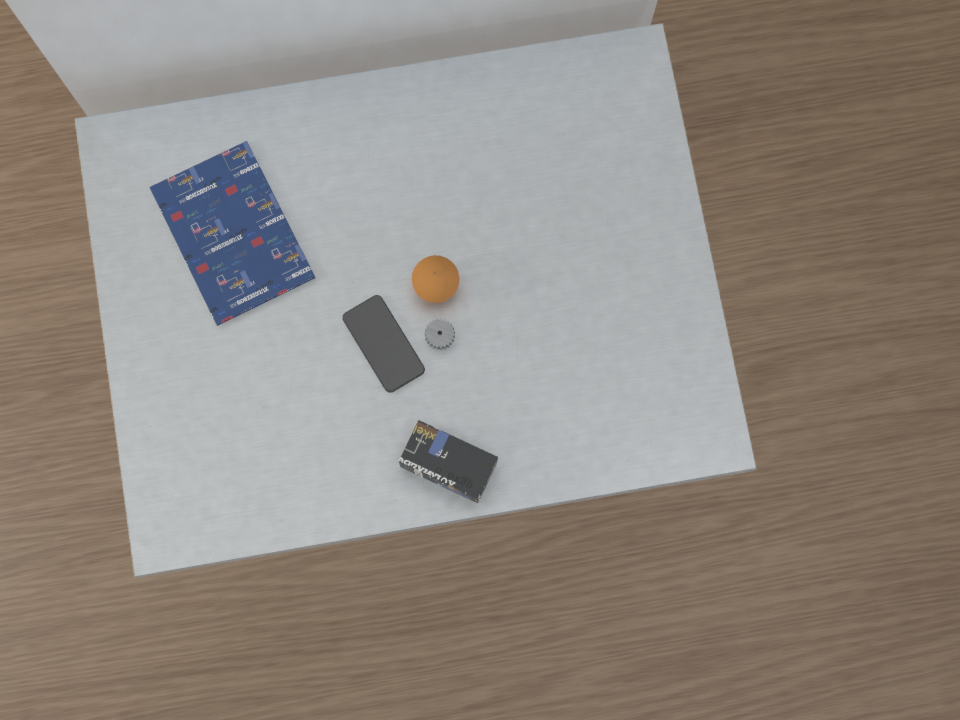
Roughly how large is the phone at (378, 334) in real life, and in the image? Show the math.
True size ≈ 14.4 cm
Edge pixels: (360, 304), (407, 383)
Size in pixels = √((407 − 360)² + (383 − 304)²) = 92 px
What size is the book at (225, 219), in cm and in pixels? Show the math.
True size ≈ 24.7 cm
Edge pixels: (199, 164), (266, 301)
Size in pixels = √((266 − 199)² + (301 − 164)²) = 153 px
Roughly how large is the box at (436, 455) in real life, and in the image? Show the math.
True size ≈ 13.1 cm
Edge pixels: (408, 442), (488, 480)
Size in pixels = √((488 − 408)² + (480 − 442)²) = 89 px
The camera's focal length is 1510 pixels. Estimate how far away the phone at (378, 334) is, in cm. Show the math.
Distance from the camera = focal length × true size / size in pixels = 1510 × 14.4 / 92 = 236.3 cm
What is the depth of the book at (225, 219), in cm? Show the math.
Distance from the camera = focal length × true size / size in pixels = 1510 × 24.7 / 153 = 243.8 cm
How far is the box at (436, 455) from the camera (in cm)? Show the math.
Distance from the camera = focal length × true size / size in pixels = 1510 × 13.1 / 89 = 222.3 cm
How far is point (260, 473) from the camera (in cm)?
228.5
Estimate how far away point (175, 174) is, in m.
2.373
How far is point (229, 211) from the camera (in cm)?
235.2
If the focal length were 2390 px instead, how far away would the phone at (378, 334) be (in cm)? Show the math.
Distance from the camera = focal length × true size / size in pixels = 2390 × 14.4 / 92 = 374.1 cm
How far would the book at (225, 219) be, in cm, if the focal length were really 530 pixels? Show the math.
Distance from the camera = focal length × true size / size in pixels = 530 × 24.7 / 153 = 85.6 cm
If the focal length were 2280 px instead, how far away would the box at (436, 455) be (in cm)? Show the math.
Distance from the camera = focal length × true size / size in pixels = 2280 × 13.1 / 89 = 335.6 cm
